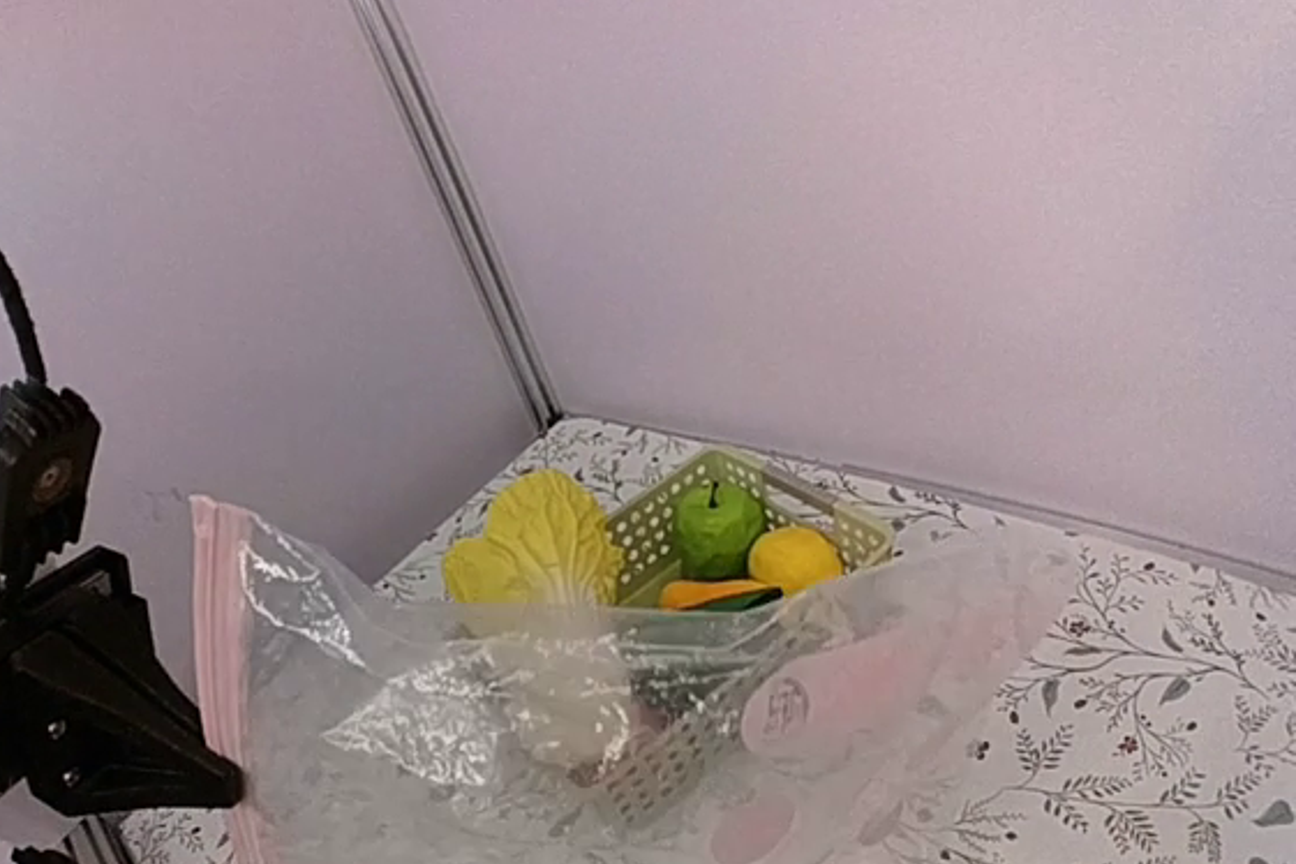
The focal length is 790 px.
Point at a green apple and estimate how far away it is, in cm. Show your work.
Pixel: (719, 518)
Edges: (675, 530), (763, 530)
Size in the image = 763 - 675 = 88 px
Actual size ≈ 7.2 cm
Distance = focal length · actual size / size in the image = 790 · 7.2 / 88 = 64.6 cm
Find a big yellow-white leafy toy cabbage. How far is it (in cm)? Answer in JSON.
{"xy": [544, 553], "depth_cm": 51.9}
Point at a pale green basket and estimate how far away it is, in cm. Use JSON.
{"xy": [641, 525], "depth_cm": 66.7}
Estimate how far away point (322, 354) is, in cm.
79.3
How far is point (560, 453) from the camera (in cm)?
91.1
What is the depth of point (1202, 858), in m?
0.337
